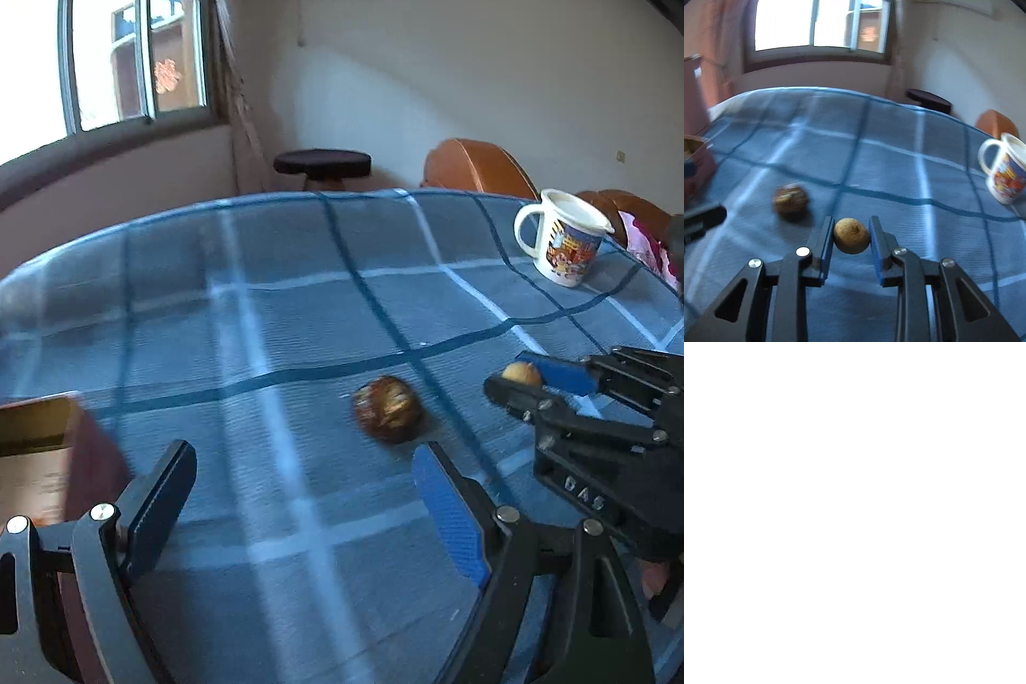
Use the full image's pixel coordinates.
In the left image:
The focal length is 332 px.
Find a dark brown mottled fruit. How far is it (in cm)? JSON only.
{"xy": [387, 409], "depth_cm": 16.7}
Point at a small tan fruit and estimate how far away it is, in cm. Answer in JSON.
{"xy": [521, 372], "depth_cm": 15.2}
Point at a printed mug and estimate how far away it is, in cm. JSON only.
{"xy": [563, 238], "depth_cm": 26.7}
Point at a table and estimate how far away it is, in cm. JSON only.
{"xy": [299, 286], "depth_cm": 28.1}
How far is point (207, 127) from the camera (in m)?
1.635
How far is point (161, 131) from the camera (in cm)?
126.6
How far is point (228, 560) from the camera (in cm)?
13.0
